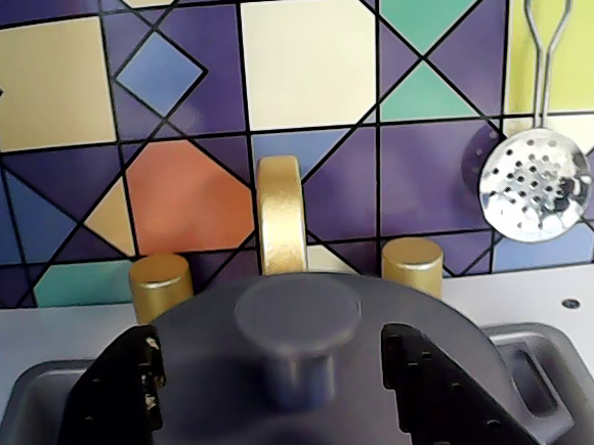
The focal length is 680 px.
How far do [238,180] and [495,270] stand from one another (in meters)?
0.145

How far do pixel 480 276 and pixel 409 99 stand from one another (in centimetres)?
11.0

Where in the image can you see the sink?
(35, 399)

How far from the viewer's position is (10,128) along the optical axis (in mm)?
303

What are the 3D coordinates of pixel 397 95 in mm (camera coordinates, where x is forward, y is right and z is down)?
(299, 45, -57)

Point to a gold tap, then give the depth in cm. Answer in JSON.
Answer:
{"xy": [281, 215], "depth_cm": 25.6}

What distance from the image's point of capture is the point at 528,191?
30.9 centimetres

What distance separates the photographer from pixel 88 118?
11.84 inches

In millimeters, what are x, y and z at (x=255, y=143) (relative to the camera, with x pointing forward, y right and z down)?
(308, -19, -36)

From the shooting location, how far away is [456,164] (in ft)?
1.041

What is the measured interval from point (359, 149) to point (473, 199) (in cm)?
6.5

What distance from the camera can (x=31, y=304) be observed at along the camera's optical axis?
0.351m

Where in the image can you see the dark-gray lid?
[437, 311]

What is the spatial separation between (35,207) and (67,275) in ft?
0.134

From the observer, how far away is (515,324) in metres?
0.308

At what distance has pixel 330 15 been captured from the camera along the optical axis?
282 millimetres

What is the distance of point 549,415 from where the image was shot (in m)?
0.268
